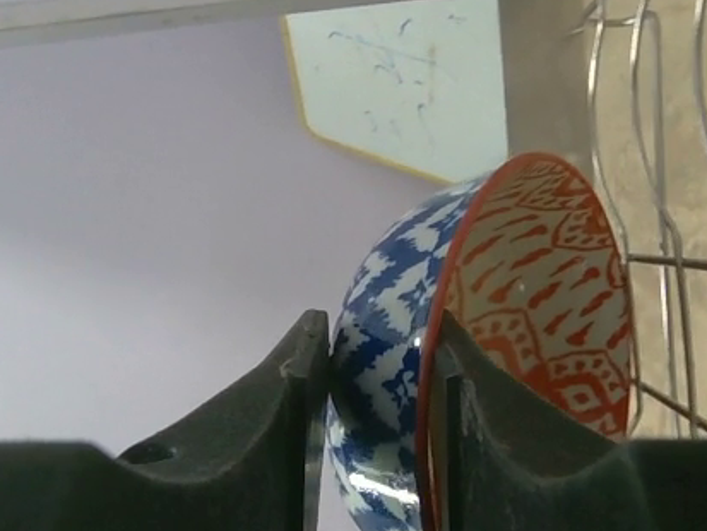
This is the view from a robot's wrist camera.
farther from camera (the spot at (471,369) vs the spot at (416,300)): the spot at (416,300)
depth reading for the spot at (401,108): 57.3 centimetres
the spot at (216,441) depth from viewpoint: 8.0 centimetres
the spot at (680,52) depth value: 26.2 centimetres
camera-to-spot at (264,511) distance: 7.0 centimetres
sensor-to-spot at (249,144) distance: 68.0 centimetres
Euclidean the spot at (471,369)–the spot at (416,300): 2.9 centimetres
